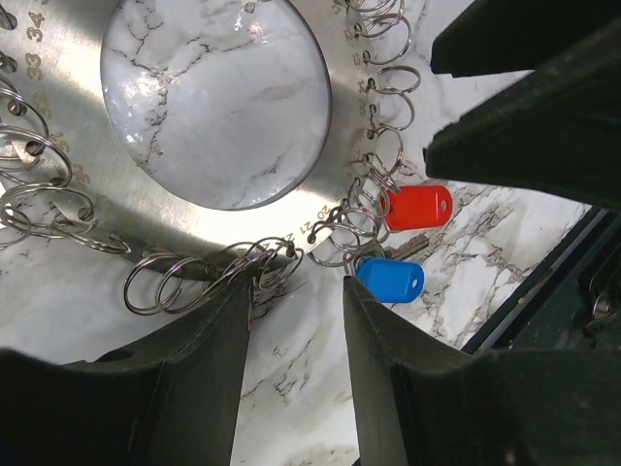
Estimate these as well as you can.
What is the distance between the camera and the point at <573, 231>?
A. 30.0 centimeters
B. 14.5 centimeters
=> A. 30.0 centimeters
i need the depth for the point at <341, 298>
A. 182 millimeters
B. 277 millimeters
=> A. 182 millimeters
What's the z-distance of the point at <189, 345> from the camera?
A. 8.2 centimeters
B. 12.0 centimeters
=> A. 8.2 centimeters
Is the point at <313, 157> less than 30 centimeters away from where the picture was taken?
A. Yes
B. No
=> A. Yes
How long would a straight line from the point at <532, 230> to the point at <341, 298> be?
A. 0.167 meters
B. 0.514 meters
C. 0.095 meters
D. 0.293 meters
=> A. 0.167 meters
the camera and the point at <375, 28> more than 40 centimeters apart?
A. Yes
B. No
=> B. No
